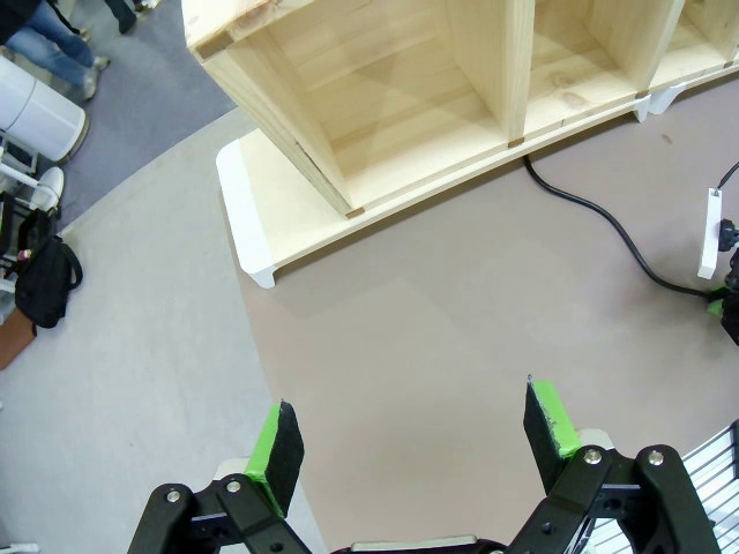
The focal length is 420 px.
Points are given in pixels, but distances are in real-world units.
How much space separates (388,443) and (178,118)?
5.860 feet

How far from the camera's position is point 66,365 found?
1596 mm

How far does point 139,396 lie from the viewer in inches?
57.31

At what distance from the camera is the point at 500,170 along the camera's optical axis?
0.472 meters

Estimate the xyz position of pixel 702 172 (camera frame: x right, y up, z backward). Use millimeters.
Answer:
(431, 143, -405)

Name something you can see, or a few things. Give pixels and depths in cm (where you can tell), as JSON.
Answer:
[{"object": "wooden shelf", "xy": [404, 127], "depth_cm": 44.2}, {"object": "cable", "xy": [605, 214]}, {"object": "small white socket block", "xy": [707, 237], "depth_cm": 26.3}]

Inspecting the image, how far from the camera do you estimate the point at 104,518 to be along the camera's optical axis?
1395mm

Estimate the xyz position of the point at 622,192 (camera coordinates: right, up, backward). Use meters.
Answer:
(0.304, 0.109, -0.431)

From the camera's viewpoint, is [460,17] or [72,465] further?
[72,465]

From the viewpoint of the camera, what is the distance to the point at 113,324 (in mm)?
1555

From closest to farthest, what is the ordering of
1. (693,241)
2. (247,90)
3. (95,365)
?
(247,90) < (693,241) < (95,365)

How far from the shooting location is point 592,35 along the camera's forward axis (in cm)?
41.1

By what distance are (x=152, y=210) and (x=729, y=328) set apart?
1862 millimetres

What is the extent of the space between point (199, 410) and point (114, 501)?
2.254 feet

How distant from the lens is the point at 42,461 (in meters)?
1.552

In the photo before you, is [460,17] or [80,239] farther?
[80,239]

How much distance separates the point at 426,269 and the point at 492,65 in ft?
0.768

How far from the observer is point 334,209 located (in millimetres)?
457
